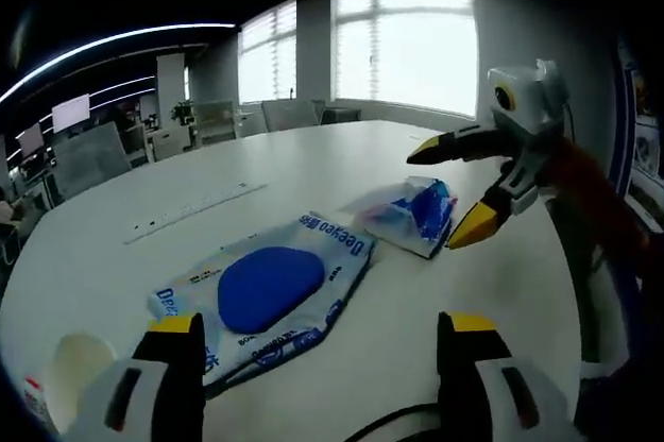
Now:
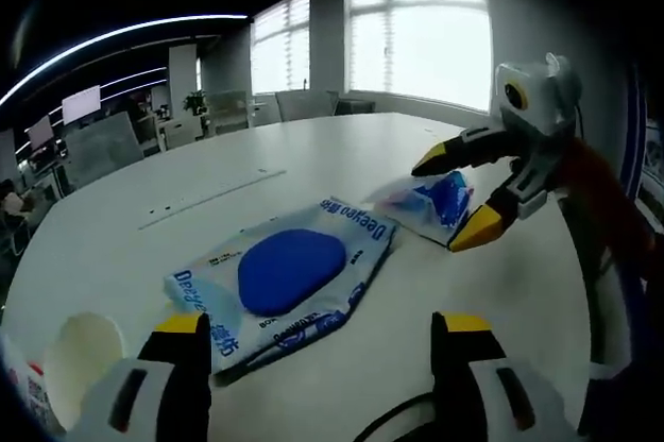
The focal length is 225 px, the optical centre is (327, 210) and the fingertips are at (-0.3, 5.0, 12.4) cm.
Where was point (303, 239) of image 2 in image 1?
[282, 256]
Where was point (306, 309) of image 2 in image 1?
[284, 326]
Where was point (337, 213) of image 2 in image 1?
[316, 228]
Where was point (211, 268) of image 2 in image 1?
[192, 286]
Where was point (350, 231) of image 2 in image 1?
[328, 247]
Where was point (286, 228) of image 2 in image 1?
[265, 246]
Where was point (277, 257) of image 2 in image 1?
[255, 275]
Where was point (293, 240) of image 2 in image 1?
[272, 257]
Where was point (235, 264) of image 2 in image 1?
[215, 281]
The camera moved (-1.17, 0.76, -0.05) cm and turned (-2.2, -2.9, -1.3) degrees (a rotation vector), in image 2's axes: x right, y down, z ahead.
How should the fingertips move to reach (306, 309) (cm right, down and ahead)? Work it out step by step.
Same point in image 1: (284, 326)
Lens distortion: too large to triangulate
Depth ~ 16.2 cm
Right of the camera ~ -1.6 cm
Down from the camera ~ 7.7 cm
From the fingertips = (right, down, depth) - fingertips = (-1.6, 7.7, 16.2) - (-0.3, 5.0, 12.4) = (-1.3, 2.7, 3.8) cm
Between the fingers? no
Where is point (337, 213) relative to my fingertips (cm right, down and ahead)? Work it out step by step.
Same point in image 1: (316, 228)
Lens distortion: small
Corrected for the turn = (316, 228) rotated by (2.2, 2.9, 1.3) degrees = (327, 219)
Shift in x = 327 - 337 = -10 px
Pixels from centre = 327 - 327 = 0 px
Depth = (focal length * move right - pixels from centre * move ahead) / shift = (225 * (-1.17) - 0 * (-0.05)) / (-10) = (-263.25 - 0) / (-10) = -263.25 / (-10) = 26.3 cm
Right of the camera = (x - centre x) * depth / focal length = (337 - 327) * 26.3 / 225 = 1.2 cm
Down from the camera = (y - centre y) * depth / focal length = (213 - 210) * 26.3 / 225 = 0.4 cm
From the fingertips = (right, down, depth) - fingertips = (1.2, 0.4, 26.3) - (-0.3, 5.0, 12.4) = (1.5, -4.6, 13.9) cm
Between the fingers? no
